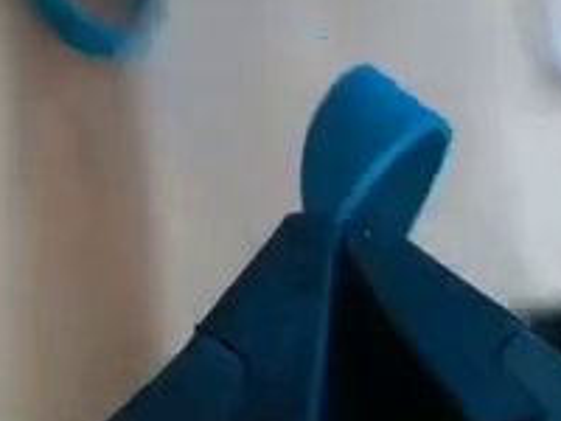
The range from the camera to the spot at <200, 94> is 0.270 meters.
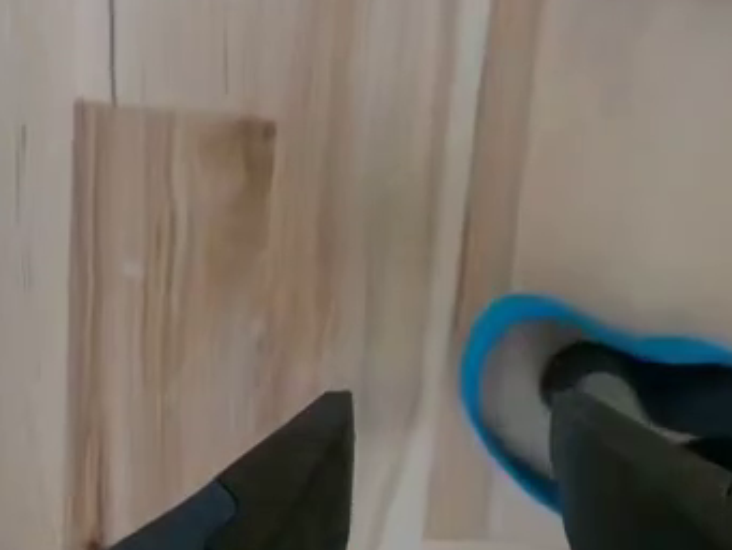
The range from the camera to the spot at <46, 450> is 0.166 meters.
